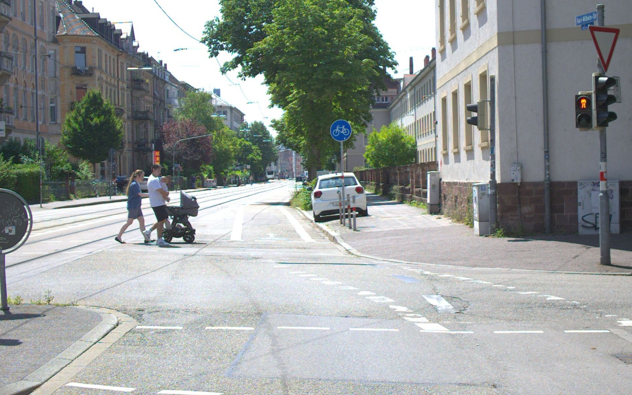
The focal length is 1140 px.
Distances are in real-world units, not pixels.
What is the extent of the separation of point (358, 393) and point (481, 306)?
17.5ft

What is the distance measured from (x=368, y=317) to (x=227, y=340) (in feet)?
7.33

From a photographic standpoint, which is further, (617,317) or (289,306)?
(289,306)

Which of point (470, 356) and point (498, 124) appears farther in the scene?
point (498, 124)

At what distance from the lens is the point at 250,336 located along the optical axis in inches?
429

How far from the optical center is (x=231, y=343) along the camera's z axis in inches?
407

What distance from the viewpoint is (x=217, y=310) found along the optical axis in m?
12.6

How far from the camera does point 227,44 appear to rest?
60.7 meters

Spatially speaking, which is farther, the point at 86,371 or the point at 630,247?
the point at 630,247

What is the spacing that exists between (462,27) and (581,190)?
9.61 meters

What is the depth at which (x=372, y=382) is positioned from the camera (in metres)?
8.57

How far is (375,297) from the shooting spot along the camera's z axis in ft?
45.5

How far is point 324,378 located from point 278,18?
174 feet

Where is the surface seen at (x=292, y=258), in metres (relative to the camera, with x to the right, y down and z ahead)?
(-0.43, 1.11, 20.77)

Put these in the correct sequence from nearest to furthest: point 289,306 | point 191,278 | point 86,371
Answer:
1. point 86,371
2. point 289,306
3. point 191,278

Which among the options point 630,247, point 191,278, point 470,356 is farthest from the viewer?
point 630,247

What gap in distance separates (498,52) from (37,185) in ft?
143

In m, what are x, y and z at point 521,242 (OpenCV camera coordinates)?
(3.99, 0.86, 22.16)

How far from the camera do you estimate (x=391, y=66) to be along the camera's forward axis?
2486 inches

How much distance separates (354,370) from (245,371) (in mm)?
865

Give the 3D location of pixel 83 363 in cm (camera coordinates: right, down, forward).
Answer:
(-188, 133, 922)

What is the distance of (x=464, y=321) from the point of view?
12026 mm

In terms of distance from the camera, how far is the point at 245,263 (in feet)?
64.0
